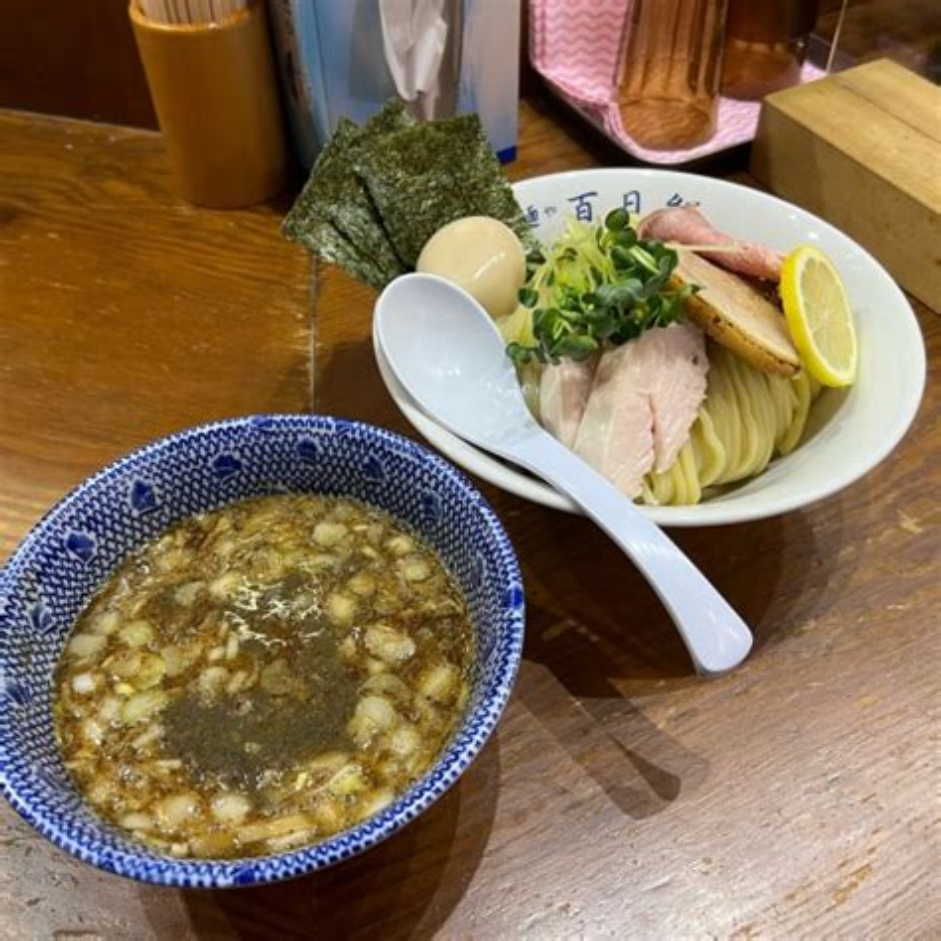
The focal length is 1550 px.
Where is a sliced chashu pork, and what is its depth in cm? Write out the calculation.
Position in the image: (644, 403)
Edge pixels: (604, 475), (687, 324)
Apparent span = √((687 − 604)² + (475 − 324)²) = 172 px
Actual span ≈ 6.5 cm
Depth = focal length × actual span ÷ apparent span = 1550 × 6.5 ÷ 172 = 58.6 cm
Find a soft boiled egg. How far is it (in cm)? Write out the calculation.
Position in the image: (479, 261)
Edge pixels: (435, 233), (519, 288)
Apparent span = √((519 − 435)² + (288 − 233)²) = 100 px
Actual span ≈ 4.1 cm
Depth = focal length × actual span ÷ apparent span = 1550 × 4.1 ÷ 100 = 63.5 cm
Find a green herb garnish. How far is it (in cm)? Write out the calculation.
Position in the image: (598, 290)
Edge pixels: (507, 346), (673, 251)
Apparent span = √((673 − 507)² + (346 − 251)²) = 191 px
Actual span ≈ 7.2 cm
Depth = focal length × actual span ÷ apparent span = 1550 × 7.2 ÷ 191 = 58.4 cm
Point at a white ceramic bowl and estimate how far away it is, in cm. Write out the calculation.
Position in the image: (834, 411)
Edge pixels: (374, 340), (918, 400)
Apparent span = √((918 − 374)² + (400 − 340)²) = 547 px
Actual span ≈ 21.0 cm
Depth = focal length × actual span ÷ apparent span = 1550 × 21.0 ÷ 547 = 59.5 cm
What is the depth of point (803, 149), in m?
0.752
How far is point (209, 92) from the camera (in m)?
0.738
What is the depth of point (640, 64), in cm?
83.0
